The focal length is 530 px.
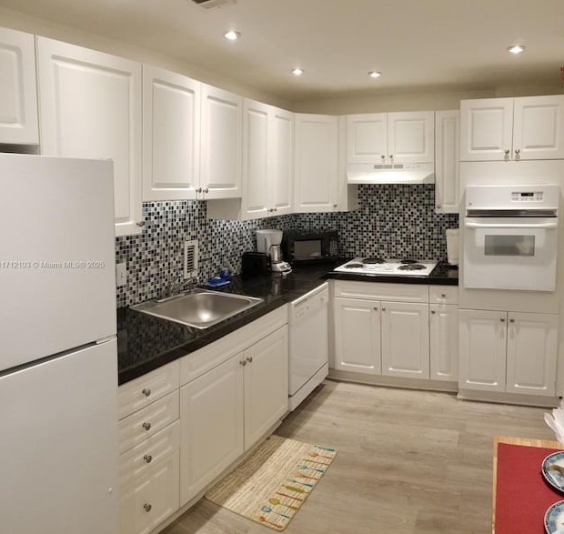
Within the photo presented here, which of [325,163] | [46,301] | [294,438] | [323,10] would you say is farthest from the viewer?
[325,163]

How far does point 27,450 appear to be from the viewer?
1.55 metres

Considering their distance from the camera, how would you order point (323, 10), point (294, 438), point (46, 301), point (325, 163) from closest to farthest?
point (46, 301) < point (323, 10) < point (294, 438) < point (325, 163)

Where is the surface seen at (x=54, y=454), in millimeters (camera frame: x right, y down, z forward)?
(-696, 572, 1631)

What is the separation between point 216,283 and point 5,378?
7.26 feet

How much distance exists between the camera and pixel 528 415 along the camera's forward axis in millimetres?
3824

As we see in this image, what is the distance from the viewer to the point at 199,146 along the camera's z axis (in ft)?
10.0

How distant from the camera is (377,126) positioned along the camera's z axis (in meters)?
4.43

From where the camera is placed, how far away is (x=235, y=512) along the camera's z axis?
2704 millimetres

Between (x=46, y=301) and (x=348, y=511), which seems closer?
(x=46, y=301)

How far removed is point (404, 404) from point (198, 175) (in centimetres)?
231

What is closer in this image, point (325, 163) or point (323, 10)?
point (323, 10)

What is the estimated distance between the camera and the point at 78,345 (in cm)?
169

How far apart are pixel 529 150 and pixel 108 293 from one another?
3193 mm

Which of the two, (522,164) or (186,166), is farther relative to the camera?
(522,164)

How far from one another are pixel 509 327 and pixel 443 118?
170 centimetres

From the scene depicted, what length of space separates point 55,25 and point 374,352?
313 cm

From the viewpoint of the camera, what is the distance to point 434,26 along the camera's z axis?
9.08 ft

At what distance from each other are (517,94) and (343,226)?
181 cm

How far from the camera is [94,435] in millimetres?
1764

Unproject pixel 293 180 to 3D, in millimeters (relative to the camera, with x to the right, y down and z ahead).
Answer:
(93, -711, 4389)

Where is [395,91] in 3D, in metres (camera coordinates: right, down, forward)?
(0.95, -1.48, 4.49)

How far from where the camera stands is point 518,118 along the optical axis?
3776 mm
